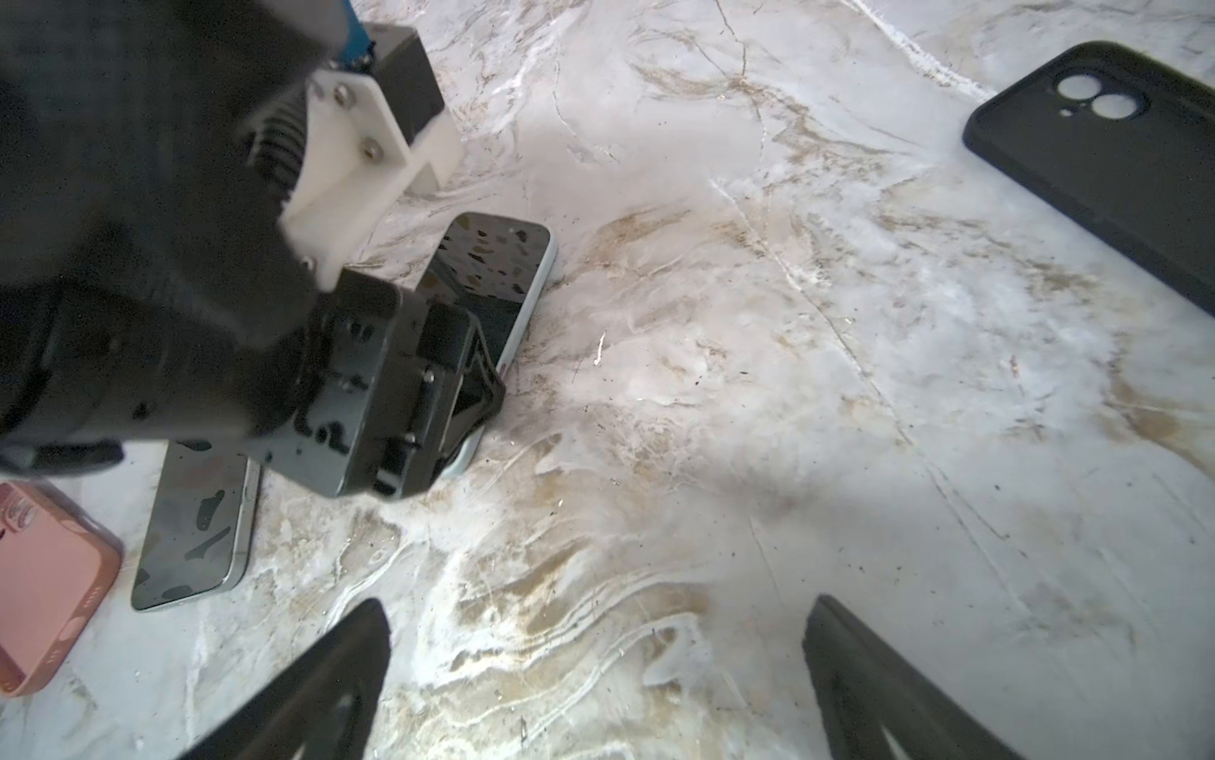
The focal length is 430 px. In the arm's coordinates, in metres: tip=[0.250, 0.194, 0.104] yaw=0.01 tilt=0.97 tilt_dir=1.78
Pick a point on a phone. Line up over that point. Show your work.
Phone: pixel (491, 262)
Where the gripper would land: (657, 616)
Offset right in the image ≈ -0.085 m
Offset up in the image ≈ 0.178 m
Image right, in the arm's axes = (cos(yaw), sin(yaw)) = (cos(0.01), sin(0.01)) = (1.000, 0.010)
Image up, in the arm's axes = (-sin(yaw), cos(yaw)) = (-0.010, 1.000)
Move = offset right × image right + offset up × image up = -0.085 × (1.000, 0.010) + 0.178 × (-0.010, 1.000) = (-0.087, 0.177) m
Goal = tip + move = (0.250, 0.194) + (-0.087, 0.177) = (0.163, 0.371) m
Distance to move = √((-0.087)² + 0.177²) = 0.197 m
Lined up already (within 0.02 m)? 0.197 ≥ 0.02, so no
